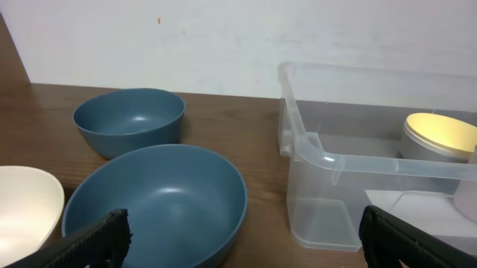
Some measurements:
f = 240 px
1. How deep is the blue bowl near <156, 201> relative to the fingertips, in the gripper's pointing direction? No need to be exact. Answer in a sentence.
I'd say 7 in.
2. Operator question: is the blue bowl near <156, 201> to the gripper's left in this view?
Yes
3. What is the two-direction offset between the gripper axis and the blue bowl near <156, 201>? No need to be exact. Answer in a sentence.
Shift 4 in to the left and 5 in down.
